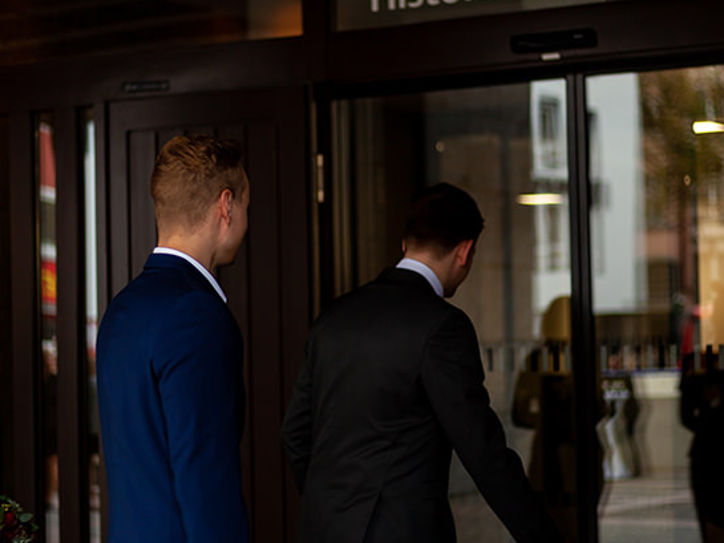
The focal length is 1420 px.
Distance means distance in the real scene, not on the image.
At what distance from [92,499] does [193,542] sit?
310cm

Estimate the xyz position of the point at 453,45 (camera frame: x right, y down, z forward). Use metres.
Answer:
(0.33, -0.81, 5.10)

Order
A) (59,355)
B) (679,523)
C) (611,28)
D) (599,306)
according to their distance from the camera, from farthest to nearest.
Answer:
(599,306) → (679,523) → (59,355) → (611,28)

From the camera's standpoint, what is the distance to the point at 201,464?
2705mm

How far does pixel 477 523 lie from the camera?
10277mm

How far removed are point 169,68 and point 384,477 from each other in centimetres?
225

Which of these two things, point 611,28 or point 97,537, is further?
point 97,537

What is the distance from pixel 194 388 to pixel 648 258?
35.2 ft

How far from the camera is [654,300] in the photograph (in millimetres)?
13049

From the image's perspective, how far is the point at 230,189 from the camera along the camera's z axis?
3.01m

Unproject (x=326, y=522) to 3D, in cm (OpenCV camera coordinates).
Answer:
(-10, 71, 405)

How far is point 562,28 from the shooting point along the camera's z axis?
4.92 meters

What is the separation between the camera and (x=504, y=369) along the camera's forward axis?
11485mm

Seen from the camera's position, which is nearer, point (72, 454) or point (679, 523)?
point (72, 454)

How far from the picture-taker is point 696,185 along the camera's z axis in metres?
12.3

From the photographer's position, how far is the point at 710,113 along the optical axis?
11918 millimetres

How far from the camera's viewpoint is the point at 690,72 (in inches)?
448

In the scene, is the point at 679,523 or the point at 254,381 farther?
the point at 679,523

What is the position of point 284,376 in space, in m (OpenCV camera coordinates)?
(-0.29, 0.39, 5.28)

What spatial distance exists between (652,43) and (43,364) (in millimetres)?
2729

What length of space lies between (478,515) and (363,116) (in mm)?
3311

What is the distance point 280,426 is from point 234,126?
1.21 meters

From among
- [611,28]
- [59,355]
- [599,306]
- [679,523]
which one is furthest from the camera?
[599,306]
